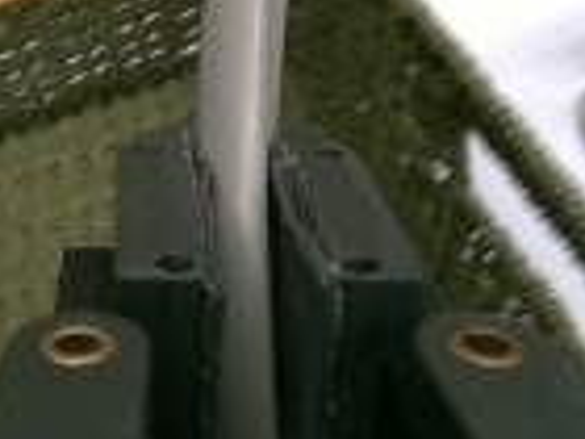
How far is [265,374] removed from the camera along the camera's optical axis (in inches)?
3.72

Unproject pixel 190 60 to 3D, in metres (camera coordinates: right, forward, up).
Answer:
(-0.046, 0.396, 0.070)

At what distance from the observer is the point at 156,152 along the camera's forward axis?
0.106 m

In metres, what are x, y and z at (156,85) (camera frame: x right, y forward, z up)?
(-0.061, 0.394, 0.059)

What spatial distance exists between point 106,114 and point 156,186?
11.79 inches

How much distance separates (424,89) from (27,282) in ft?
0.533

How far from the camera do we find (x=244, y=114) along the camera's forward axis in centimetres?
10.3

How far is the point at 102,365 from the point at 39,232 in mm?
292

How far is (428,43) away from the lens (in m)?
0.270

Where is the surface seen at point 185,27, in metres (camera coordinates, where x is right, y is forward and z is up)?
(-0.047, 0.385, 0.083)

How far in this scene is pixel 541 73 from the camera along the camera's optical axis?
1.359 feet

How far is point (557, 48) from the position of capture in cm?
42.3

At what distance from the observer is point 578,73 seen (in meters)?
0.414

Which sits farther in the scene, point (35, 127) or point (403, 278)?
point (35, 127)

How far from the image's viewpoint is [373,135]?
33.6 centimetres

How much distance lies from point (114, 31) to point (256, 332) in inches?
11.64

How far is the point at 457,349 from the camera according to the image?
0.252 feet

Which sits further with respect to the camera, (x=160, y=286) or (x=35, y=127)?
(x=35, y=127)

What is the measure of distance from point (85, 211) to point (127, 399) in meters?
0.299

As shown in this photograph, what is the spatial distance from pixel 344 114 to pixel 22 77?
0.132 metres
